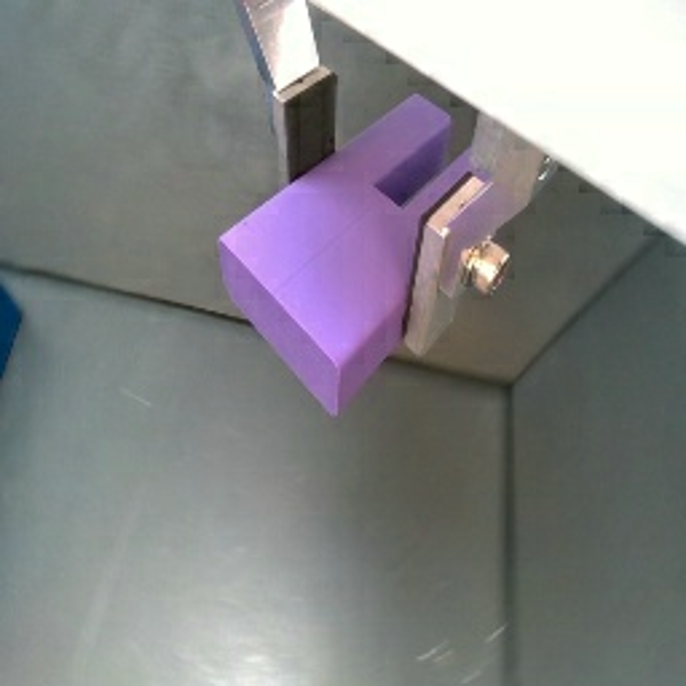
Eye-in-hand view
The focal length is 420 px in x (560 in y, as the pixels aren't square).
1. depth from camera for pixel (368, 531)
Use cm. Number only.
27.7
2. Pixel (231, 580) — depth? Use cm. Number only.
26.3
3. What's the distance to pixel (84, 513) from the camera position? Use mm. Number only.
280
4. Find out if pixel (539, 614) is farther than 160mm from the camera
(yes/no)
Yes
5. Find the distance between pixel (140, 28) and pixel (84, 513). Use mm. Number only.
269
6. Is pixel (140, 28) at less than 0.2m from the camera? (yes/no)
No
